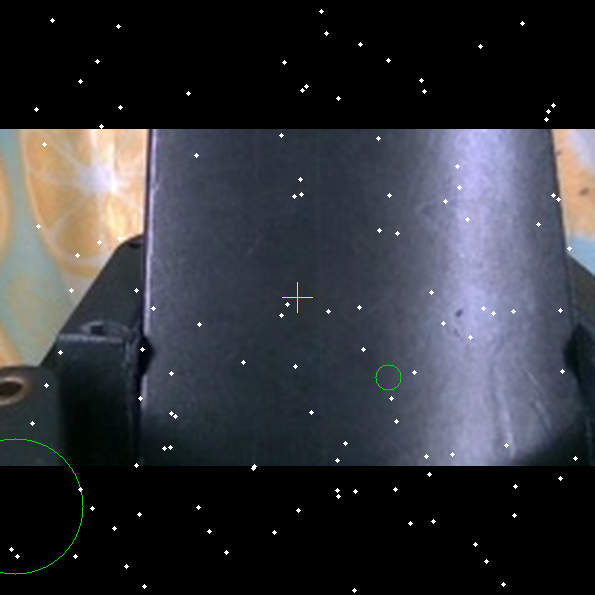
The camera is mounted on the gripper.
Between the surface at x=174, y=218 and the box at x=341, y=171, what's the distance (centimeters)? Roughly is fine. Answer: Roughly 2 cm in a straight line.
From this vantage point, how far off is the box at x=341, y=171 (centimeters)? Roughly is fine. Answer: About 8 cm from the camera.
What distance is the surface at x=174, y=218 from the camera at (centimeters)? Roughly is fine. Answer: Maybe 8 cm.
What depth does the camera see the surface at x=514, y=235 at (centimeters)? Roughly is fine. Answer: Looks like 8 cm.
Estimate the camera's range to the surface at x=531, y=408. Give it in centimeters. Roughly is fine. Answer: It's about 8 cm away.
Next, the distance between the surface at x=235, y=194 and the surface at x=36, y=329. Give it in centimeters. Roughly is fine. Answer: Roughly 8 cm.
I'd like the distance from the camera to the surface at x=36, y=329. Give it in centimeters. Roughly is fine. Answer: I'd estimate 14 cm.
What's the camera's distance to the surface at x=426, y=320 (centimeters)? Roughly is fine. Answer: It's roughly 8 cm from the lens.
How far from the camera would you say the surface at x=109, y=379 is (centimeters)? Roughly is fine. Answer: Somewhere near 7 cm.
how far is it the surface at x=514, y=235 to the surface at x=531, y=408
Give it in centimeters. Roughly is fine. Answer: About 2 cm, straight-line.
